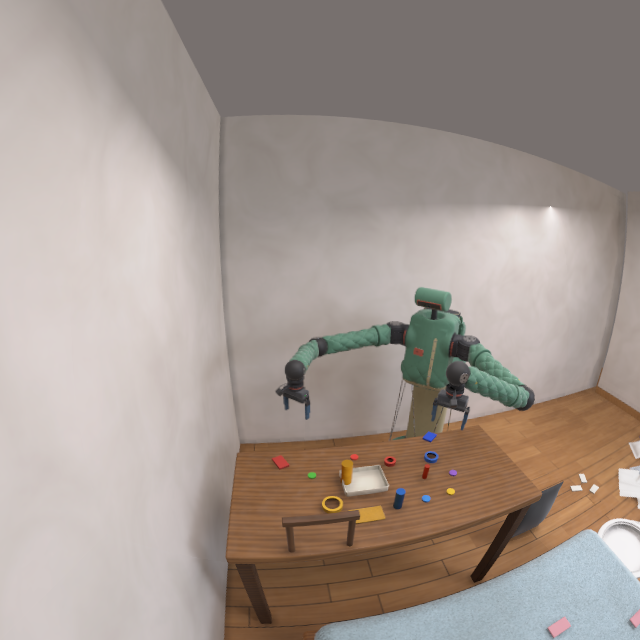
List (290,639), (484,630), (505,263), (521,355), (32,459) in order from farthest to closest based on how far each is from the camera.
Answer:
(521,355) > (505,263) > (290,639) > (484,630) > (32,459)

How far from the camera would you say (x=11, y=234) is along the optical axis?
298 millimetres

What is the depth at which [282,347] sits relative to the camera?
2407 millimetres

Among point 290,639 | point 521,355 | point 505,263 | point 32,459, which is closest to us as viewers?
point 32,459

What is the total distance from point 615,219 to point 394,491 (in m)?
4.058

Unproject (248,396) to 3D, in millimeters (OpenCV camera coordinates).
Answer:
(-583, 624, 2488)

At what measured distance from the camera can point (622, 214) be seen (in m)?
2.517

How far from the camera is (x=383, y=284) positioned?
237.1cm

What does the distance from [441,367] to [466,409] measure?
774 millimetres

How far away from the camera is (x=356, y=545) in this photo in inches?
35.21

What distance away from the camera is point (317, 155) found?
6.678 ft

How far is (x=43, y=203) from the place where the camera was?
366mm

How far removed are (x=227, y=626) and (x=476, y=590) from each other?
48.03 inches

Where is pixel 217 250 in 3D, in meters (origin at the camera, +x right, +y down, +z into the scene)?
(-0.691, -0.469, 2.026)

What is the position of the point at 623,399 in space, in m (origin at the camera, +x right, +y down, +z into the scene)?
(3.800, 0.995, 2.574)

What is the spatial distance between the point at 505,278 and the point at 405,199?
119.8 centimetres

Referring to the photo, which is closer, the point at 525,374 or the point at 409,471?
the point at 409,471

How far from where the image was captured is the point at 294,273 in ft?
7.411

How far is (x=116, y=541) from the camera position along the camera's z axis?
1.593 feet

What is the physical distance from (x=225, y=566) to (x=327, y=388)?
5.181ft

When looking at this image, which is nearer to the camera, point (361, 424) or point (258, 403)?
point (258, 403)

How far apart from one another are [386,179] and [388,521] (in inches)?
84.10
